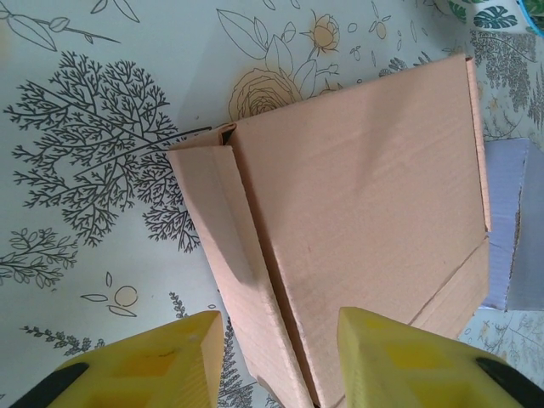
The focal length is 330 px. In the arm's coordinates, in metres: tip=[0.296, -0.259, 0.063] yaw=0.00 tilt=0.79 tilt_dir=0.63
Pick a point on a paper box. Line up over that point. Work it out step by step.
Paper box: pixel (335, 200)
Spot straight below the gripper: (262, 317)
Gap right in the picture ≈ 0.024 m
Gap up in the picture ≈ 0.035 m
Picture right, in the arm's axes = (cos(yaw), sin(yaw)) = (cos(0.00), sin(0.00)) = (1.000, 0.000)
Picture up, in the arm's axes = (-sin(yaw), cos(yaw)) = (0.000, 1.000)
Move = gap right × picture right + gap up × picture up = 0.024 × (1.000, 0.000) + 0.035 × (0.000, 1.000) = (0.024, 0.035) m
Goal = tip + move = (0.296, -0.259) + (0.024, 0.035) = (0.320, -0.224) m
Length of the move = √(0.024² + 0.035²) = 0.042 m
Lined up already (within 0.02 m)? 0.042 ≥ 0.02, so no
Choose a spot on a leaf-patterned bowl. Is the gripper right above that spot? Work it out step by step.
Leaf-patterned bowl: pixel (507, 16)
Spot straight below the gripper: (262, 317)
Gap right in the picture ≈ 0.160 m
Gap up in the picture ≈ 0.136 m
Picture right, in the arm's axes = (cos(yaw), sin(yaw)) = (cos(0.00), sin(0.00)) = (1.000, 0.000)
Picture up, in the arm's axes = (-sin(yaw), cos(yaw)) = (0.000, 1.000)
Move = gap right × picture right + gap up × picture up = 0.160 × (1.000, 0.000) + 0.136 × (0.000, 1.000) = (0.160, 0.136) m
Goal = tip + move = (0.296, -0.259) + (0.160, 0.136) = (0.456, -0.123) m
Length of the move = √(0.160² + 0.136²) = 0.210 m
Lined up (within 0.02 m)? 0.210 ≥ 0.02, so no
